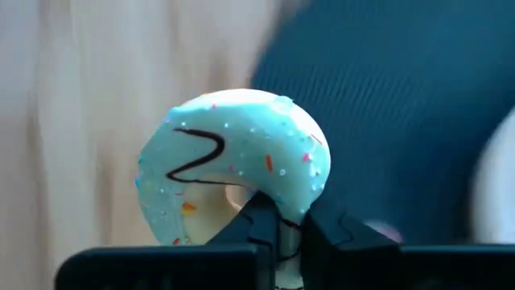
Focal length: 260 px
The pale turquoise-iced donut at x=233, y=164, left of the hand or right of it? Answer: The pale turquoise-iced donut at x=233, y=164? left.
